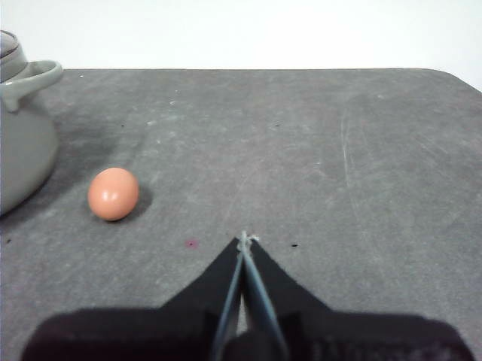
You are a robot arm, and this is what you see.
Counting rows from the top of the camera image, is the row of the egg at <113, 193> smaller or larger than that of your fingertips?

Smaller.

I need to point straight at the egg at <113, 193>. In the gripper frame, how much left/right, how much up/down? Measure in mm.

Left by 118 mm / down by 48 mm.

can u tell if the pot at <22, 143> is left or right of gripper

Left.

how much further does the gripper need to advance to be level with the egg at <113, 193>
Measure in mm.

161 mm.

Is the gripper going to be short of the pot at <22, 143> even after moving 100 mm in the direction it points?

Yes.

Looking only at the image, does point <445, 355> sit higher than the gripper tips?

No.

